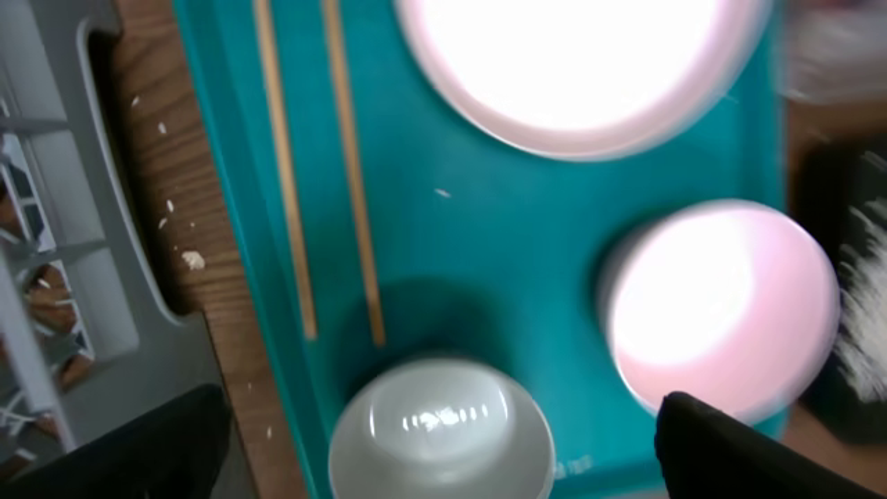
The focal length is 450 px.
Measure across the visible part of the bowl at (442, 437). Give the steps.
True size ~ 11.3 cm
Edges: (336, 428), (549, 428)
Size in pixels = 549 - 336 = 213 px
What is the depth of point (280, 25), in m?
0.234
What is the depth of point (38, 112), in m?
0.179
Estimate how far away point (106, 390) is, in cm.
18.8
